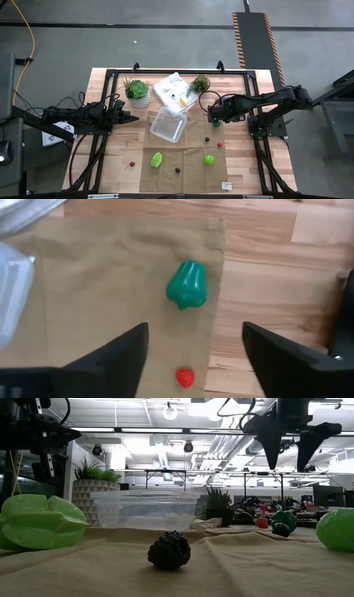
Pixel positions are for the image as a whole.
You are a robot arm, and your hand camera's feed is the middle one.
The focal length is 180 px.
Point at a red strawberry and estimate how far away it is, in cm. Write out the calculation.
Pixel: (185, 377)
Opposite edges: (185, 367), (185, 387)
Size in the image = 387 - 367 = 20 px
True size: about 2.9 cm
Depth = focal length * true size / size in the image = 180 * 2.9 / 20 = 26.1 cm
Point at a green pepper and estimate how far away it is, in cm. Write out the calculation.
Pixel: (187, 284)
Opposite edges: (186, 260), (186, 308)
Size in the image = 308 - 260 = 48 px
True size: about 5.7 cm
Depth = focal length * true size / size in the image = 180 * 5.7 / 48 = 21.4 cm
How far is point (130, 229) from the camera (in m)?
0.228
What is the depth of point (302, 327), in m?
0.253
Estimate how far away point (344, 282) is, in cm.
24.1
